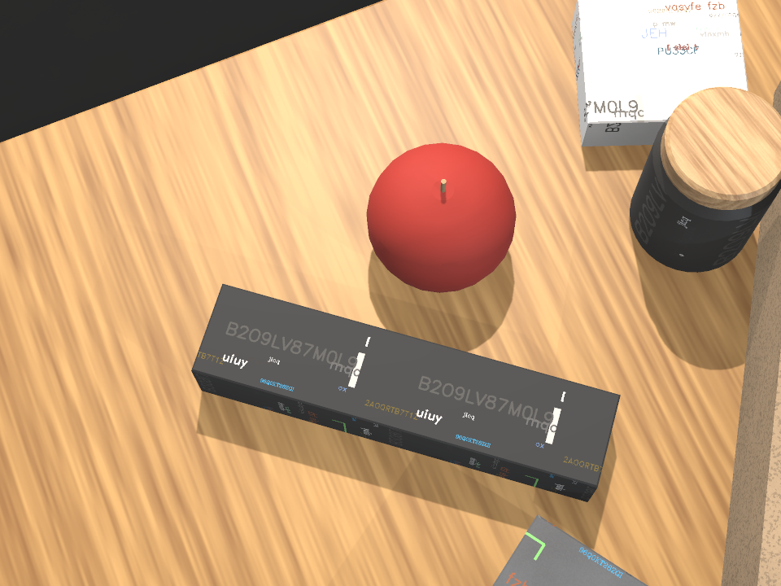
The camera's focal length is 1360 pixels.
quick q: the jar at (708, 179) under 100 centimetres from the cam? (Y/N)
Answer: Y
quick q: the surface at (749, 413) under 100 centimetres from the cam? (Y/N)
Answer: Y
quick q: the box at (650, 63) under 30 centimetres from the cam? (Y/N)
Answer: N
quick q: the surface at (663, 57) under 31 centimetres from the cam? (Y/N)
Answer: N
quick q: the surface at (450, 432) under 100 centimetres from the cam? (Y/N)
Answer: Y
